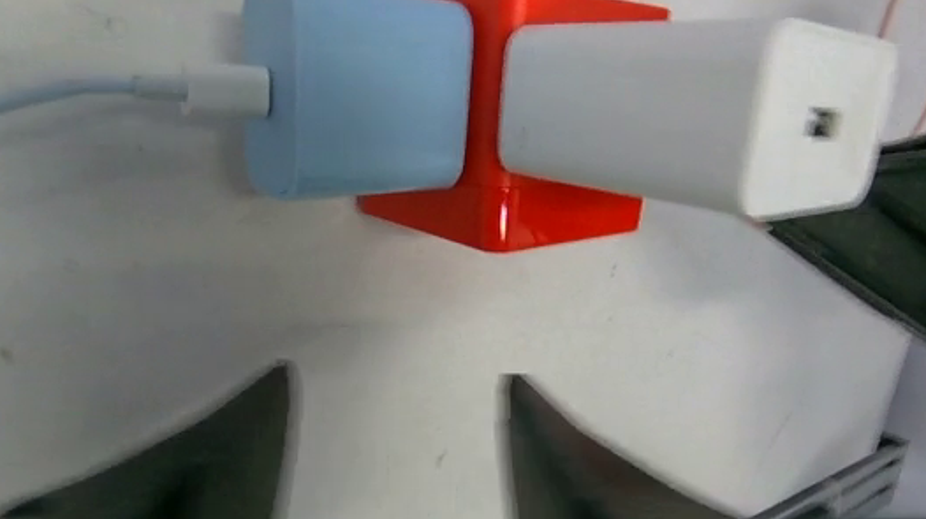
- What's the approach-axis offset to the red block from the fingertips? I need it in centimetres. Round it.
- Looks like 4cm.
- Operator question: is the red block on the right of the gripper? Return a boolean.
- true
